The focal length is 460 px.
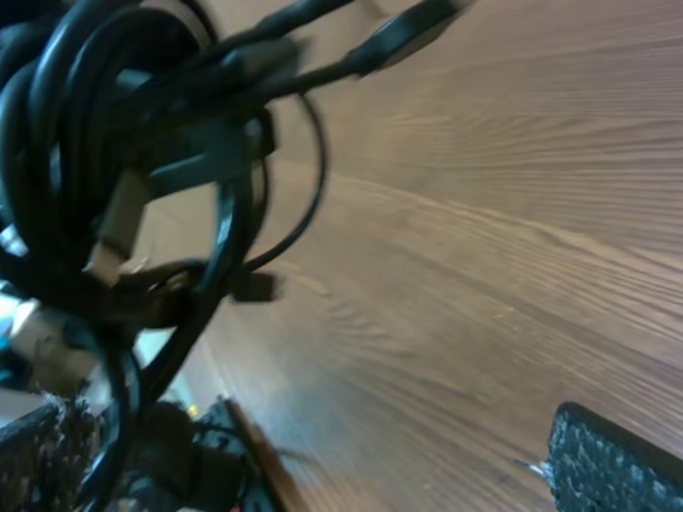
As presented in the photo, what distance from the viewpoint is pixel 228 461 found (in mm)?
473

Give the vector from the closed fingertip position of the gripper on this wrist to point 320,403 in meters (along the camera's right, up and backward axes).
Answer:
(-0.020, -0.126, -0.410)

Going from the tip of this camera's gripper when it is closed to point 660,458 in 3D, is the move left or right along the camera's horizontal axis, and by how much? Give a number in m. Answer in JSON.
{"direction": "right", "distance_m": 0.051}

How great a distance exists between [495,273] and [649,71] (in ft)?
0.772

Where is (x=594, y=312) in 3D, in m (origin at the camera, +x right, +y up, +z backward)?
(0.190, -0.042, -0.353)

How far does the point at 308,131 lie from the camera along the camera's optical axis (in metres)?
0.944

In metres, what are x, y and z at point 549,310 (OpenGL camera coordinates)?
(0.168, -0.044, -0.378)

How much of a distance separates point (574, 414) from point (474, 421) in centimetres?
30.8

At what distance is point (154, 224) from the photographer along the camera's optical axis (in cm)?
94.0

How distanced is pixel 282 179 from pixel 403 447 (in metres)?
0.620

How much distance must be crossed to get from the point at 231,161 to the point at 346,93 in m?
0.830

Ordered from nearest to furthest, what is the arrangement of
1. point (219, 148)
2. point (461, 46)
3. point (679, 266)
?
point (219, 148), point (679, 266), point (461, 46)

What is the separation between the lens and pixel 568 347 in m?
0.352

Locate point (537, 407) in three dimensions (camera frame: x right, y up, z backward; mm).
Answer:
(145, -112, -345)

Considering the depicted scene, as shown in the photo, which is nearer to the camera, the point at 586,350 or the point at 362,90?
the point at 586,350

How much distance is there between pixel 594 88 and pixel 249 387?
0.530 meters

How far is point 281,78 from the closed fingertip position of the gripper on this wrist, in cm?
9.2

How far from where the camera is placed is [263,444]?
1.757 ft

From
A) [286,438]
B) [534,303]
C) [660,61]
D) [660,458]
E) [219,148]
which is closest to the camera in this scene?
[660,458]

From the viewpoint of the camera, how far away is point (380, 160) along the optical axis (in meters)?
0.685

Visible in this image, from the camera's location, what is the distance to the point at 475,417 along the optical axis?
1.226 feet

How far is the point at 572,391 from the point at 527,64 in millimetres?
407

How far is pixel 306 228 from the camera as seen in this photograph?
2.399 feet

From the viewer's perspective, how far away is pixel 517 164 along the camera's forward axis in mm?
488

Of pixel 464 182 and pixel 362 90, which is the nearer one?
pixel 464 182

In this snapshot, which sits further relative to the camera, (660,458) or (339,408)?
(339,408)

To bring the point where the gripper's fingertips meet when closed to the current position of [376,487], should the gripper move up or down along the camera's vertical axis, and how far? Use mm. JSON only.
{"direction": "down", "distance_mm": 167}
